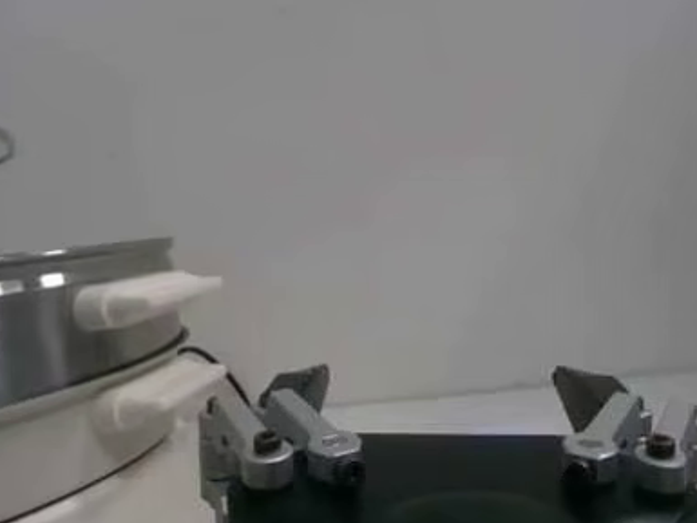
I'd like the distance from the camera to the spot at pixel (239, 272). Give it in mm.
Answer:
715 millimeters.
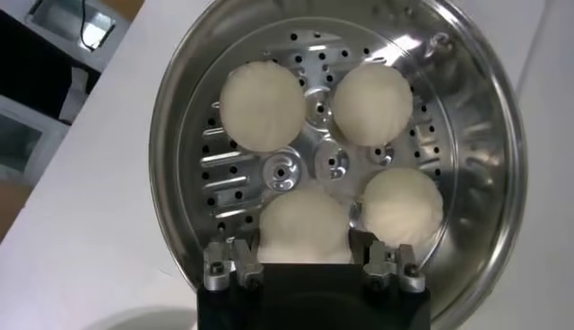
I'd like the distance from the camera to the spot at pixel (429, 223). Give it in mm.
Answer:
249 millimeters.
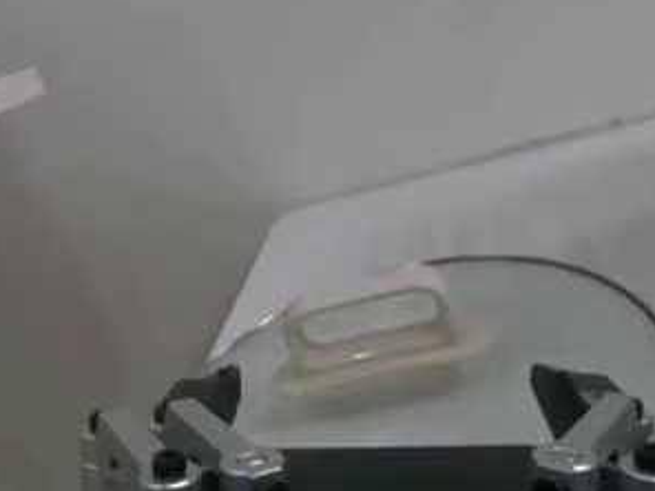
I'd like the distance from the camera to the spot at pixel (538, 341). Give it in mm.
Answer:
394 millimeters.
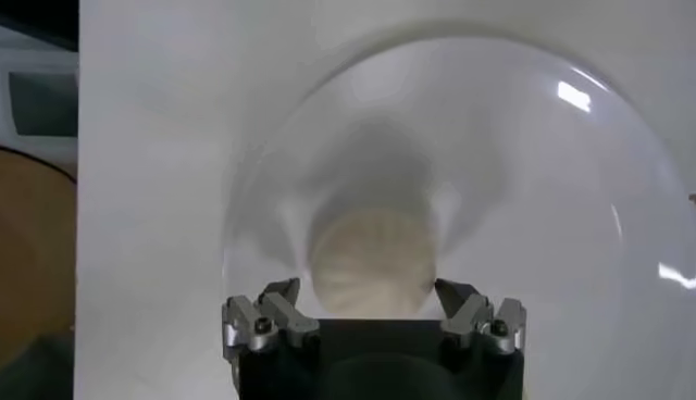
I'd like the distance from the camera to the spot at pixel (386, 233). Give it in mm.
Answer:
255 millimeters.
